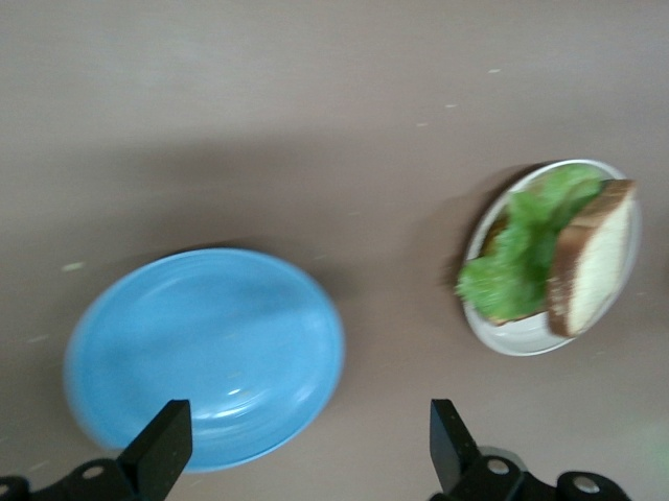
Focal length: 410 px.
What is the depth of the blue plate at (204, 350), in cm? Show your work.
True size ≈ 20.5 cm
Edge pixels: (80, 319), (331, 395)
Size in the image = √((331 - 80)² + (395 - 319)²) = 262 px
Distance = focal length · true size / size in the image = 410 · 20.5 / 262 = 32.1 cm
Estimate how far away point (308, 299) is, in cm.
32.6
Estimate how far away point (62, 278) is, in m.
0.283
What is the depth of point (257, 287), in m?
0.321
